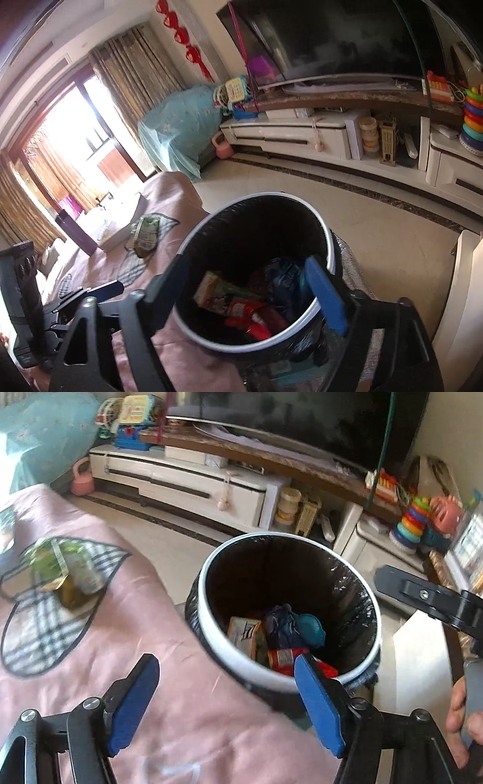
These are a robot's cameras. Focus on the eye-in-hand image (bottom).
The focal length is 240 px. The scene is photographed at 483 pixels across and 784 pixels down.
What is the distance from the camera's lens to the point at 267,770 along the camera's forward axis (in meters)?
0.137

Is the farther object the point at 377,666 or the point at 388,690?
the point at 388,690

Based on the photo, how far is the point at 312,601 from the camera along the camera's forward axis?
335mm

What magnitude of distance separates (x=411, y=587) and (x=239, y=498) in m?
0.953

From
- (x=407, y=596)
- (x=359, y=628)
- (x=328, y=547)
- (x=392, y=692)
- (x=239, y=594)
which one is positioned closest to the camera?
(x=407, y=596)

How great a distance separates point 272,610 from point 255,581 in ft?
0.156

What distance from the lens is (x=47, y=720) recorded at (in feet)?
0.181

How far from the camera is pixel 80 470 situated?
1.145 m

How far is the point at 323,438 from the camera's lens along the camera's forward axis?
2.814 feet

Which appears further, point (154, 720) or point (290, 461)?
point (290, 461)

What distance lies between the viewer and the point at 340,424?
0.784 metres

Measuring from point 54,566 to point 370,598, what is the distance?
1.174 ft

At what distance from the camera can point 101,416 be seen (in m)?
1.007

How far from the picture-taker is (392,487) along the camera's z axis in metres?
0.776

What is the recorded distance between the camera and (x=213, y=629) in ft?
0.624

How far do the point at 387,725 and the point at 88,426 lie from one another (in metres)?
1.739

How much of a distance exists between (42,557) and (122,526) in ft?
3.363

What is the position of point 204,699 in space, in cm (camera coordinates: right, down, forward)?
(-2.7, 8.5, 16.6)

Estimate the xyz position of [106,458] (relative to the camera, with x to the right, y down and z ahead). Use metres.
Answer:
(-0.778, -0.779, 1.099)

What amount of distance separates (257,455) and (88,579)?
857 mm

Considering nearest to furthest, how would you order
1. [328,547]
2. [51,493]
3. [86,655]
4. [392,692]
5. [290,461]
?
[86,655] → [51,493] → [392,692] → [290,461] → [328,547]

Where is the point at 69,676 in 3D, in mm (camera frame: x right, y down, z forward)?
(-145, 75, 154)
